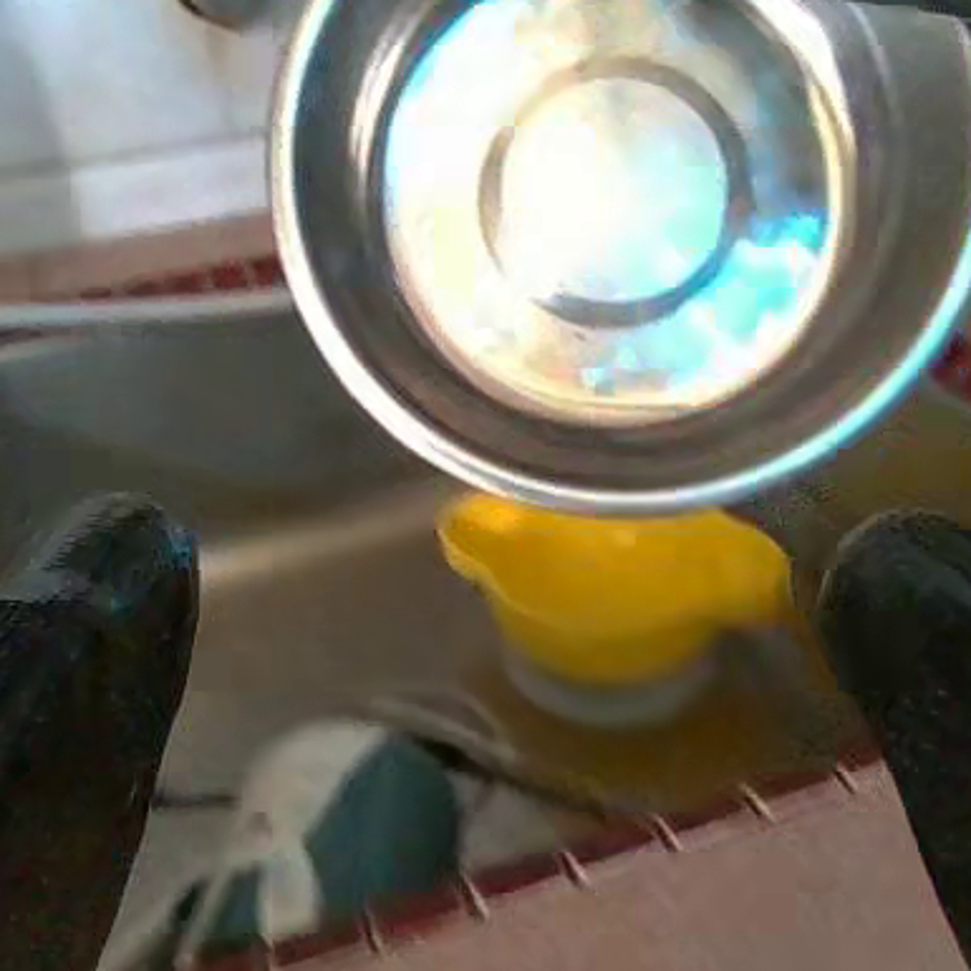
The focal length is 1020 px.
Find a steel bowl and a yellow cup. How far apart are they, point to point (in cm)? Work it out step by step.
Steel bowl: at (639, 213), depth: about 22.7 cm
Yellow cup: at (604, 601), depth: about 40.7 cm
Offset in the image plane: about 11.0 cm
Depth offset = 40.7 - 22.7 = 18.0 cm
Distance = sqrt(offset in the image plane^2 + depth offset^2) = sqrt(11.0^2 + 18.0^2) = 21.1 cm
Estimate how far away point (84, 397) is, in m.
0.44
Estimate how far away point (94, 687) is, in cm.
7.6
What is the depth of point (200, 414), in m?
0.46
